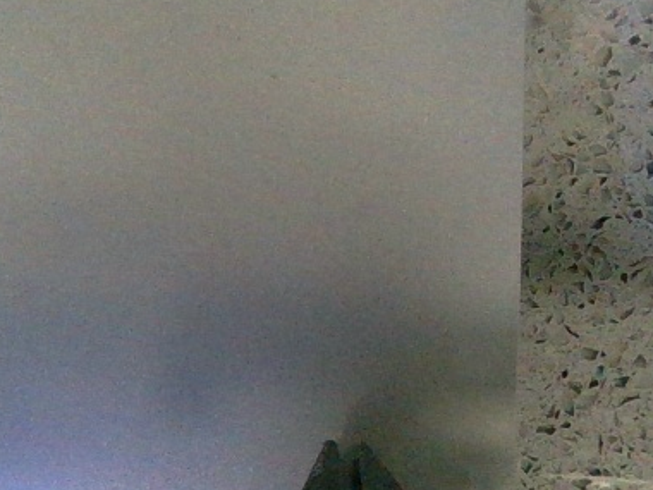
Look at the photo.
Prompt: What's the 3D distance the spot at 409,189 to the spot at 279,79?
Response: As the crow flies, the spot at 409,189 to the spot at 279,79 is 3 cm.

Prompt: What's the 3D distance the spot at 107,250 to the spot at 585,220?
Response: As the crow flies, the spot at 107,250 to the spot at 585,220 is 9 cm.

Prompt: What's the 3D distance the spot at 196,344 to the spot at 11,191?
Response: As the crow flies, the spot at 196,344 to the spot at 11,191 is 4 cm.

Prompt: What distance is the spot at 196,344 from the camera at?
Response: The camera sees the spot at 196,344 at a depth of 11 cm.

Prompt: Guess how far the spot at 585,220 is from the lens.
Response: The camera is separated from the spot at 585,220 by 13 cm.

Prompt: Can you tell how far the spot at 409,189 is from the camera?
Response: Judging by eye, the spot at 409,189 is 11 cm from the camera.

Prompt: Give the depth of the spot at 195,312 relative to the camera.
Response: The spot at 195,312 is at a depth of 11 cm.

